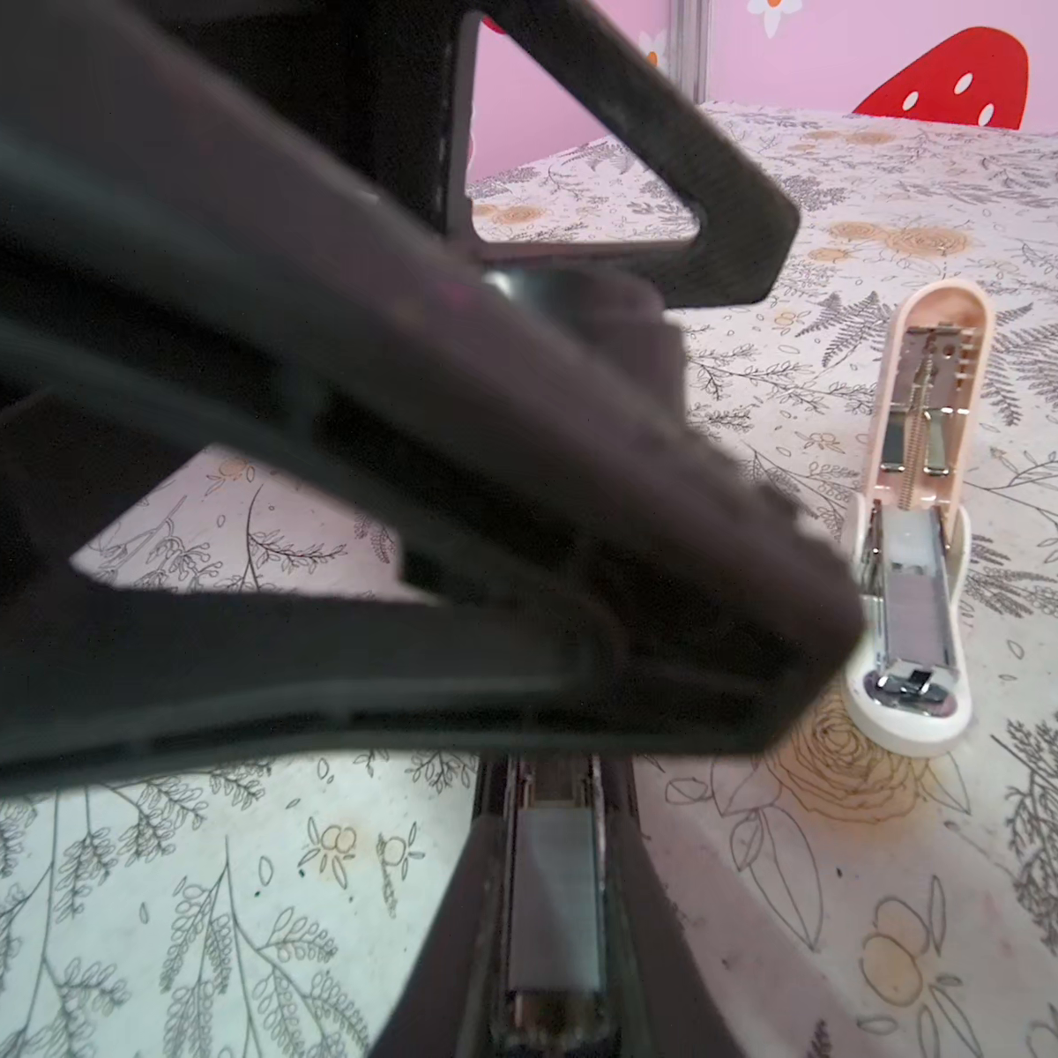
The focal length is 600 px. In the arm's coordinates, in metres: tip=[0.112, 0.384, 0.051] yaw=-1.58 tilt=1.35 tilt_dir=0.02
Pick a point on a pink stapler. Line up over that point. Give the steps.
Pink stapler: pixel (920, 512)
Where the gripper would land: (575, 947)
Offset right in the picture ≈ 0.102 m
Offset up in the picture ≈ 0.085 m
Picture right, in the arm's axes = (cos(yaw), sin(yaw)) = (cos(-1.58), sin(-1.58)) = (-0.009, -1.000)
Picture up, in the arm's axes = (-sin(yaw), cos(yaw)) = (1.000, -0.009)
Move = offset right * picture right + offset up * picture up = 0.102 * (-0.009, -1.000) + 0.085 * (1.000, -0.009) = (0.084, -0.103) m
New position = tip + move = (0.112, 0.384) + (0.084, -0.103) = (0.196, 0.281) m
Distance to move = sqrt(0.084^2 + (-0.103)^2) = 0.133 m
Lined up to begin with (within 0.02 m)? 0.133 >= 0.02, so no
